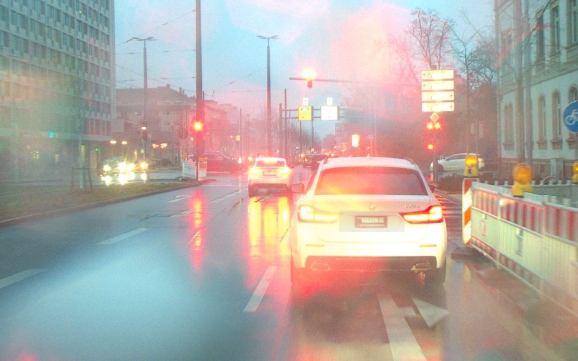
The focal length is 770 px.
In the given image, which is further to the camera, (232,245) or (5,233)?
(5,233)

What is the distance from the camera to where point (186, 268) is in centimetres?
1061

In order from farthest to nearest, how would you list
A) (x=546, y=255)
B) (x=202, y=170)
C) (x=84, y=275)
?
1. (x=202, y=170)
2. (x=84, y=275)
3. (x=546, y=255)

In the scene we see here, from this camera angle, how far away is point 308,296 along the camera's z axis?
26.0ft

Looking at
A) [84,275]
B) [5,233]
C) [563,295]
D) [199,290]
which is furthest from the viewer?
[5,233]

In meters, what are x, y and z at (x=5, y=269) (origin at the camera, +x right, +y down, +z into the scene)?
(-3.53, 1.06, 10.07)

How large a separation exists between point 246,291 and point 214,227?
0.89m

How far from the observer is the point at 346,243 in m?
7.96

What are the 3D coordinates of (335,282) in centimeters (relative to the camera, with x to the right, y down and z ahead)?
(48, 100, 794)

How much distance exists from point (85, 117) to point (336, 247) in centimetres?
2568

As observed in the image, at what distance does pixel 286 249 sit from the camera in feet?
26.3

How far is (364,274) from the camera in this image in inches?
314

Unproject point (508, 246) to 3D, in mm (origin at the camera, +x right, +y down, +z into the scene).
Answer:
(2752, 794, 9485)

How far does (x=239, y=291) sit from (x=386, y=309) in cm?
153

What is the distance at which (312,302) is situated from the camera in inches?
310

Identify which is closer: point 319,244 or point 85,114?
point 319,244

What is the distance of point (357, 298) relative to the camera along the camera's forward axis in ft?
25.9

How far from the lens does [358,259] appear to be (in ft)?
26.0

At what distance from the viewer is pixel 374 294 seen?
7.96 m

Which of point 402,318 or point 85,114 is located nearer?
point 402,318

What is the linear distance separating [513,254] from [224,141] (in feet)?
205

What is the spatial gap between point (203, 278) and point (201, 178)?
33150 mm

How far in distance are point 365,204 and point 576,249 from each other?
2.21 meters
